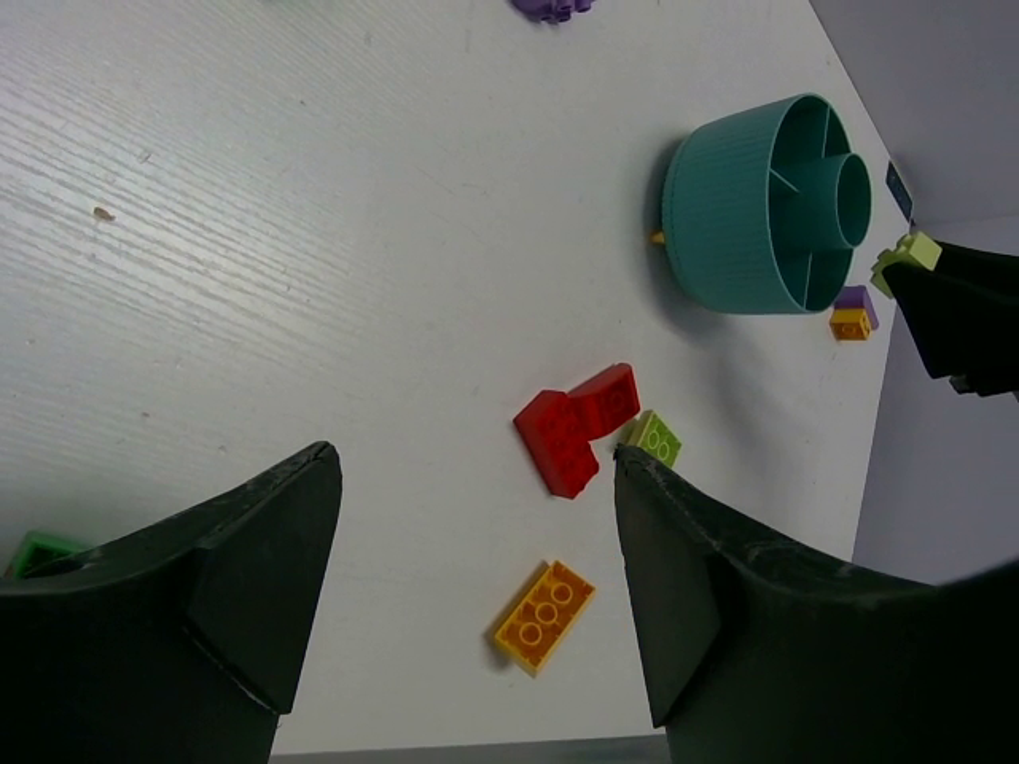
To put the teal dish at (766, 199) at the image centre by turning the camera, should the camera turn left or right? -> Right.
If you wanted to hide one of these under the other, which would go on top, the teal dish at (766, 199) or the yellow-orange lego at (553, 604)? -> The teal dish.
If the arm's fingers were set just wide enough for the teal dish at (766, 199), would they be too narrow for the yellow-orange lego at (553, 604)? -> No.
